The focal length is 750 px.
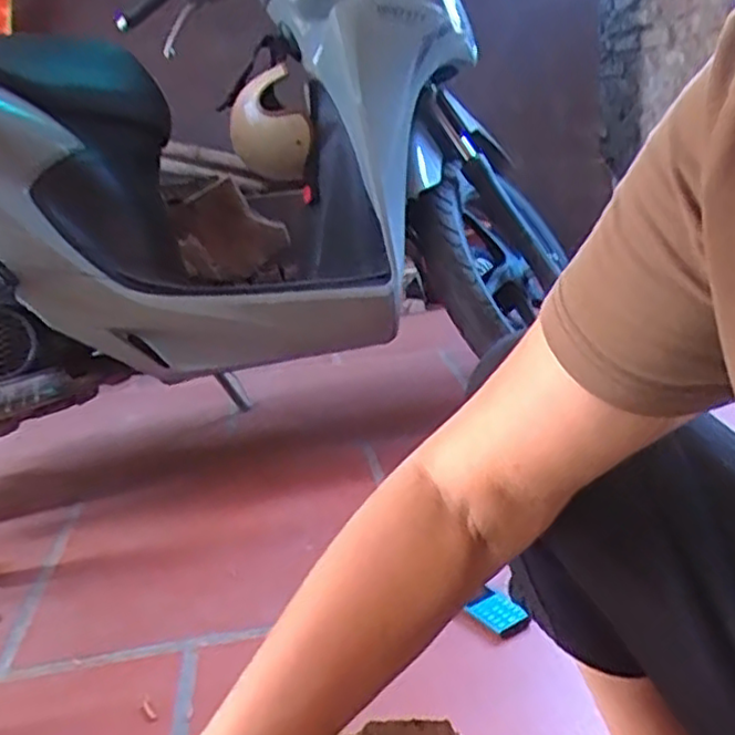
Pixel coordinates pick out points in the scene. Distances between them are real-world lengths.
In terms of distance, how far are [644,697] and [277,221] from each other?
194.4 cm

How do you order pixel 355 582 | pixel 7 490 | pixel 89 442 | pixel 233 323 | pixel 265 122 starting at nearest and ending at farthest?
pixel 355 582, pixel 233 323, pixel 265 122, pixel 7 490, pixel 89 442

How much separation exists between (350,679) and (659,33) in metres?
2.574

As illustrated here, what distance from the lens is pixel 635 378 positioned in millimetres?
301

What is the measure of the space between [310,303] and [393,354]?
2.950 ft

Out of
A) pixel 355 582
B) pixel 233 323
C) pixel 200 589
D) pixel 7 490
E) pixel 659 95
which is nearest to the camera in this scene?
pixel 355 582

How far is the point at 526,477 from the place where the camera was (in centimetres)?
34.4

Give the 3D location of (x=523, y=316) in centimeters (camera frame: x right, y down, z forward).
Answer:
(30.8, -10.2, 149.0)

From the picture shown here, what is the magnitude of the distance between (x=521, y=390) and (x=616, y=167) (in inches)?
94.63

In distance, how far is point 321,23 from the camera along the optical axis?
1168mm

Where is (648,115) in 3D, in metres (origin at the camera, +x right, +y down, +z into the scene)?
(0.911, -0.818, 2.444)

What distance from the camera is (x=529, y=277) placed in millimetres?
1504

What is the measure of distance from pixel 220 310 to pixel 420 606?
84.9cm

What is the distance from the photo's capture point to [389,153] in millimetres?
1252

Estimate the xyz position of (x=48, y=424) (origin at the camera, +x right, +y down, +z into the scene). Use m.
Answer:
(-0.676, 0.121, 1.593)

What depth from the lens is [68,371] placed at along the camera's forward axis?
3.813 feet

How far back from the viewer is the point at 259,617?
3.299ft

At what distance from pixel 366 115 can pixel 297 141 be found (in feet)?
0.436

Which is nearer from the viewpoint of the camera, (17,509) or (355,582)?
(355,582)

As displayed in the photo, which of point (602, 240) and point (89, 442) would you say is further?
point (89, 442)

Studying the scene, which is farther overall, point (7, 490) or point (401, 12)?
point (7, 490)

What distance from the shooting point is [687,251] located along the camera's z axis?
0.898 ft

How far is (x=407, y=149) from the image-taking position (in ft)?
4.173
